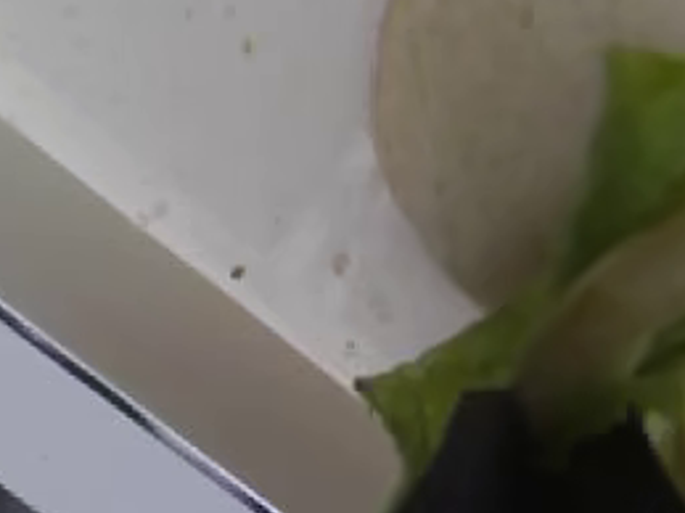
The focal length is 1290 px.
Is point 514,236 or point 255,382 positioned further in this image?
point 255,382

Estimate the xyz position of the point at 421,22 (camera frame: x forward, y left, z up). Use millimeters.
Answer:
(178, -11, 32)

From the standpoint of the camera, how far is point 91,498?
26.2cm

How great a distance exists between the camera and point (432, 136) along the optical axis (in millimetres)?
187

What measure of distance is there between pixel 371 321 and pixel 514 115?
5.4 centimetres

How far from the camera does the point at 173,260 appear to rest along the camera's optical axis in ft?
0.735

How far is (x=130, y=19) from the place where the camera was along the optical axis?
205 millimetres

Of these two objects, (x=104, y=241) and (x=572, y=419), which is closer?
(x=572, y=419)

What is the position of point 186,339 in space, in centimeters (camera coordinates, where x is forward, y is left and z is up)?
(21.8, 2.5, -1.3)

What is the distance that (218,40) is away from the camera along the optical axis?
0.203m

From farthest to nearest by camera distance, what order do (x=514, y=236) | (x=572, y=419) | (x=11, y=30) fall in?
(x=11, y=30), (x=514, y=236), (x=572, y=419)

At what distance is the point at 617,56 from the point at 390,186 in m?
0.045

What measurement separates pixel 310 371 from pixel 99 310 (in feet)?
0.121

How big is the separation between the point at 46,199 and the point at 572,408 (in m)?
0.128

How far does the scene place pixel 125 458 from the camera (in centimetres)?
25.5

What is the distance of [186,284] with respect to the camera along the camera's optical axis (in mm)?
223

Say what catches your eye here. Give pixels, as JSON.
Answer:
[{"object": "lettuce leaf", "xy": [649, 181]}]

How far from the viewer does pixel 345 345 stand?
22.5cm
